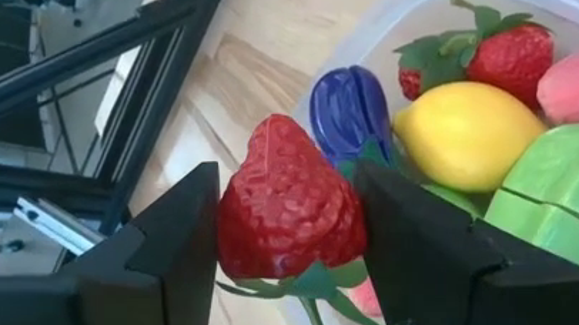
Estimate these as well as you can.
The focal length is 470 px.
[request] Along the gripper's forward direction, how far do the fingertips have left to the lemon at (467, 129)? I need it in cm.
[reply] The lemon at (467, 129) is 5.9 centimetres ahead.
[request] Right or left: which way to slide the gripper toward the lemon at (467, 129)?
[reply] right
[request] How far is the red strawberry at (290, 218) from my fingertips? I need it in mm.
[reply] About 18 millimetres from the red strawberry at (290, 218).
